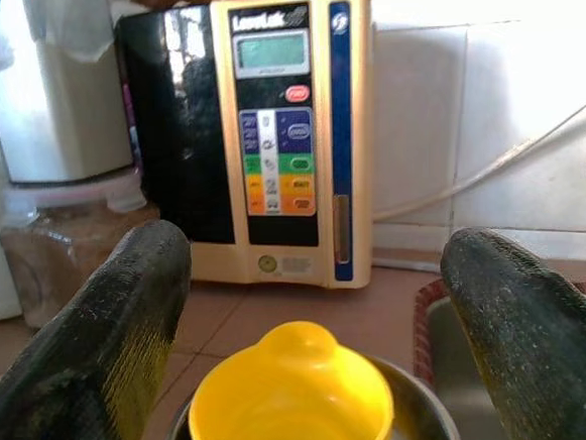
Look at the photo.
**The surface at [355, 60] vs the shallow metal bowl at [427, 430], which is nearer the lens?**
shallow metal bowl at [427, 430]

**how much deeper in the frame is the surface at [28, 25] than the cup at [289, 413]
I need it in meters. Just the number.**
0.07

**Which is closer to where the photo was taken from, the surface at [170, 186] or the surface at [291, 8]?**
surface at [291, 8]

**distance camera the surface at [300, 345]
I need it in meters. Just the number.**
0.27

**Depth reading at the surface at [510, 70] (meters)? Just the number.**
0.46

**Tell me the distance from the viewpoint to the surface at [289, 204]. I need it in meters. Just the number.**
0.39

